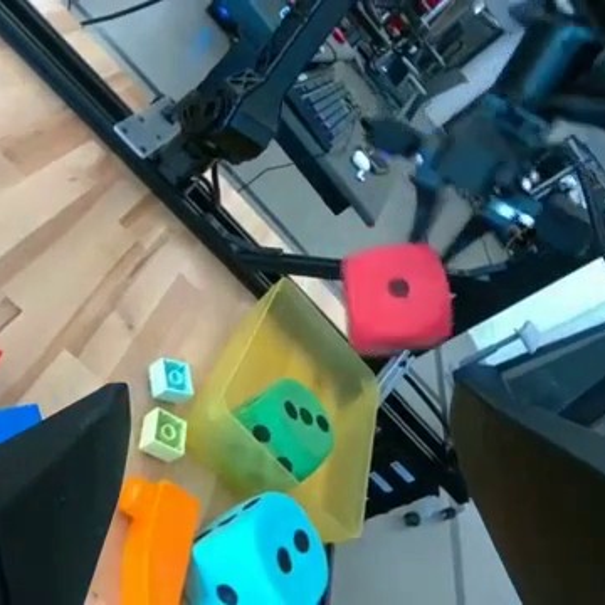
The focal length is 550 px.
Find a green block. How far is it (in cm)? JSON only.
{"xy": [283, 417], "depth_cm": 48.1}
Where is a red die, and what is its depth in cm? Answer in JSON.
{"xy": [399, 299], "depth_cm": 44.1}
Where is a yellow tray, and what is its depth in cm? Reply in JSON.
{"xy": [286, 343], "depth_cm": 68.9}
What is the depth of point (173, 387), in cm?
48.3
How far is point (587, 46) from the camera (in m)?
0.37
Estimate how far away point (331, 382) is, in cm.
70.9
